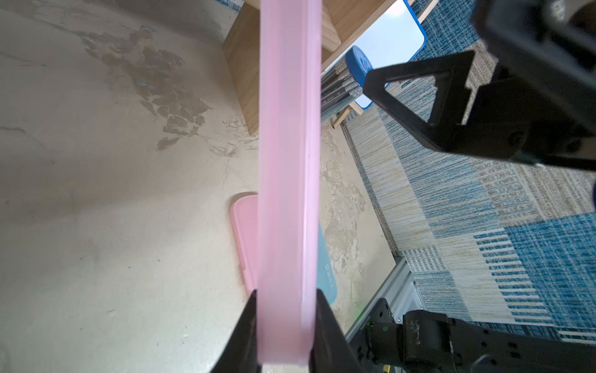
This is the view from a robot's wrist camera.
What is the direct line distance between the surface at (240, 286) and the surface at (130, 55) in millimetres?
345 millimeters
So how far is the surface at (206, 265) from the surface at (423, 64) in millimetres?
298 millimeters
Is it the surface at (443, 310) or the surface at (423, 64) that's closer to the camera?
the surface at (423, 64)
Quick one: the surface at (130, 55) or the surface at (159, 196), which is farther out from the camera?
the surface at (130, 55)
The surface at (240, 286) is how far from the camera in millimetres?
286 millimeters
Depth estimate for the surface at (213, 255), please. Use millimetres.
277 millimeters
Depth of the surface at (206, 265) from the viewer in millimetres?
267 millimeters
